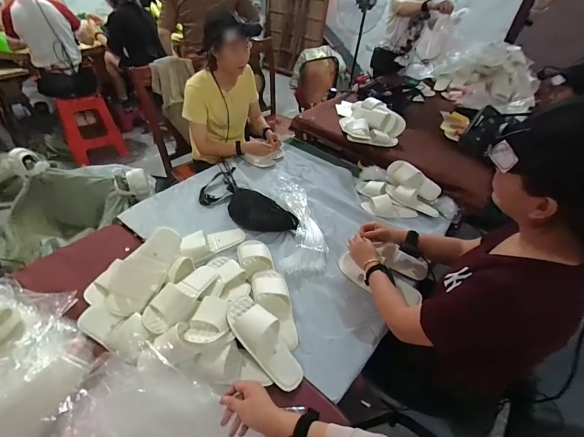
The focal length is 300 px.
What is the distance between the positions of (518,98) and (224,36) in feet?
4.793

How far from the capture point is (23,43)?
1753 millimetres

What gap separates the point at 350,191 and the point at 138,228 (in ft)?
2.610

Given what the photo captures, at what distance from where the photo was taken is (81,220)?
4.333ft

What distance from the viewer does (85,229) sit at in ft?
4.278

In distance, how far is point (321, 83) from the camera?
2080mm

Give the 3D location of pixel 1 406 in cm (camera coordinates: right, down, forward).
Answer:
(-57.1, 37.1, 58.0)

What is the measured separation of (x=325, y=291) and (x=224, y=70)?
970mm

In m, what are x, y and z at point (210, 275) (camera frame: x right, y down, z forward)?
(-0.238, 0.168, 0.868)

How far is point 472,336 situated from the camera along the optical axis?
859 mm

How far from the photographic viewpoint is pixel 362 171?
1336mm

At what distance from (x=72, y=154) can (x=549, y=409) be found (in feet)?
9.070

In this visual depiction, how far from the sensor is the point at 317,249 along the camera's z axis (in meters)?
0.982

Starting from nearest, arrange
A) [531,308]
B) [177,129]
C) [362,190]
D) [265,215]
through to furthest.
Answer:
[531,308] < [265,215] < [362,190] < [177,129]

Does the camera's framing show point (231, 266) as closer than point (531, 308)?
No

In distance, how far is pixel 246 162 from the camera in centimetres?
134.3

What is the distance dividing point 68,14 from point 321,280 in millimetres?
2100

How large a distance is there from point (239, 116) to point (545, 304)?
1283 mm

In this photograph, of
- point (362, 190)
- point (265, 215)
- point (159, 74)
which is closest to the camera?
point (265, 215)

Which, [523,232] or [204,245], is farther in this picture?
[204,245]

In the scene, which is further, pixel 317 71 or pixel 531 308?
pixel 317 71

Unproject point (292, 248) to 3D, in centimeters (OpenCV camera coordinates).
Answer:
(0.0, 9.9, 98.6)

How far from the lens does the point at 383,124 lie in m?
1.353
